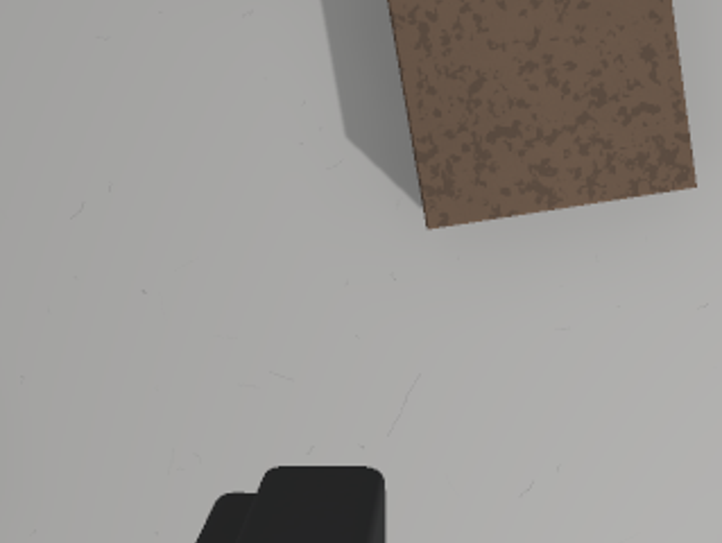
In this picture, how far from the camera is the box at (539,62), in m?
0.354 m

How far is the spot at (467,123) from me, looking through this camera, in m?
0.361 m

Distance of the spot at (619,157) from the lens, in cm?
35.8 cm

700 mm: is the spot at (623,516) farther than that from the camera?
no

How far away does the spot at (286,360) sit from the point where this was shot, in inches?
16.0 in

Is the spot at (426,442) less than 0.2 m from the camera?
no

